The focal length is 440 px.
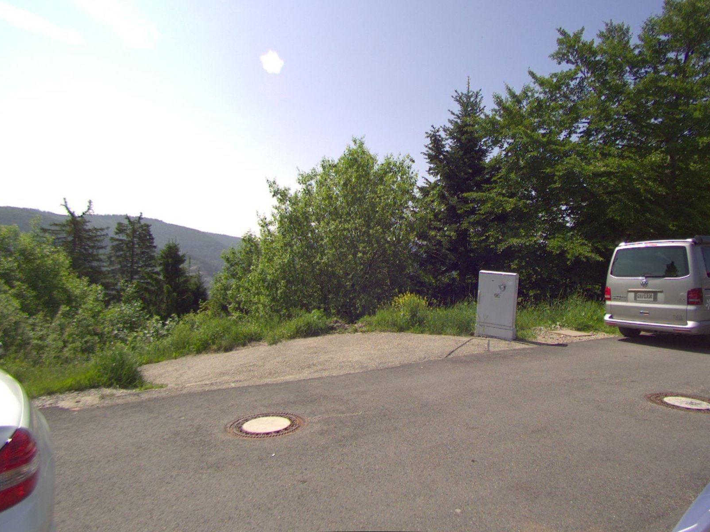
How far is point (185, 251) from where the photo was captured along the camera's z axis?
3328 centimetres

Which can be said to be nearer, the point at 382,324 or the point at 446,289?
the point at 382,324

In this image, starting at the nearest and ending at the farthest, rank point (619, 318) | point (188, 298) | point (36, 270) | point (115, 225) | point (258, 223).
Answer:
point (619, 318) → point (36, 270) → point (258, 223) → point (188, 298) → point (115, 225)

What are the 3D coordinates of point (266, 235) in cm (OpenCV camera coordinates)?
(-347, -118, 1759)

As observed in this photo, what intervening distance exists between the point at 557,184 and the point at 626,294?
17.0ft

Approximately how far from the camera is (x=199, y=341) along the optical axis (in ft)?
31.0

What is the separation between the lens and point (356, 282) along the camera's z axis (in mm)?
13715

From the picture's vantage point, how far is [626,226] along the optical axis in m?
14.8

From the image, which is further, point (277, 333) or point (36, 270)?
point (36, 270)

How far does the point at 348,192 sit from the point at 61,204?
5161cm

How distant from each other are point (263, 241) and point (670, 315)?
1216 cm

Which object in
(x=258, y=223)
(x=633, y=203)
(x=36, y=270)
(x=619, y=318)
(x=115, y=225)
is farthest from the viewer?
(x=115, y=225)

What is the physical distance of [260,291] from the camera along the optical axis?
1431cm

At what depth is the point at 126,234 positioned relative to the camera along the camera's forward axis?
178ft

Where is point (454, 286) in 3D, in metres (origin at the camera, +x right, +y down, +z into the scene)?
(3.95, 0.77, 17.24)

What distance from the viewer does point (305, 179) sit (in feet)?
48.3

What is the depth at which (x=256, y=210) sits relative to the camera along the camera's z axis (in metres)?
17.1

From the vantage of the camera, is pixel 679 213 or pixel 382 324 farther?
pixel 679 213

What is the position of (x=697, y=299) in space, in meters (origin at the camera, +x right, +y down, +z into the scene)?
(5.96, 0.56, 7.42)

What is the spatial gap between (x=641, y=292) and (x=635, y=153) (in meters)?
5.48

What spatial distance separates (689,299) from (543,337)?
2.60m

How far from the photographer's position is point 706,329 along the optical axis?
7303 mm

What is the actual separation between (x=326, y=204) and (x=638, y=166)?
858 centimetres
